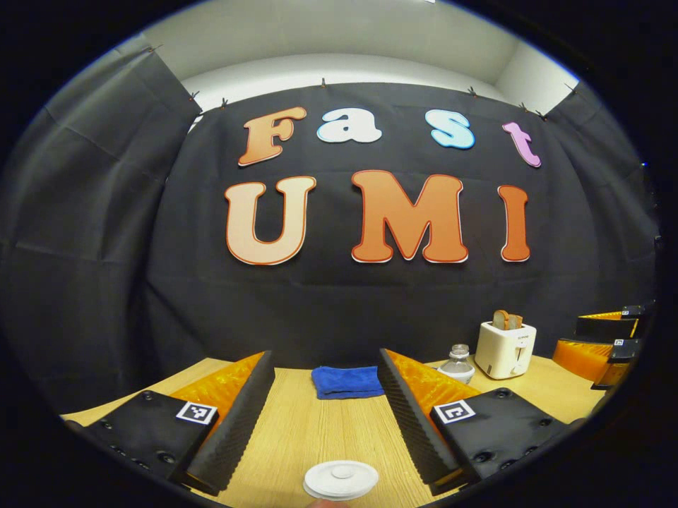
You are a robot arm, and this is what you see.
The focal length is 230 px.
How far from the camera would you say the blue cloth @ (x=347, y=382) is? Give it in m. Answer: around 0.509 metres
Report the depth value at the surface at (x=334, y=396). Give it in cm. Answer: around 47.2 centimetres
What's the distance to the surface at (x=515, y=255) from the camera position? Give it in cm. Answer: around 57.9 centimetres
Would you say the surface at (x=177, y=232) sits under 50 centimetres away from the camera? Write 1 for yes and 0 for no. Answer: 0
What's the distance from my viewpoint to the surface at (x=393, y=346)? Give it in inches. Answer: around 25.7 inches
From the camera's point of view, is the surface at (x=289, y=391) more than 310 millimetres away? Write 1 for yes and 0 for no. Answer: 1
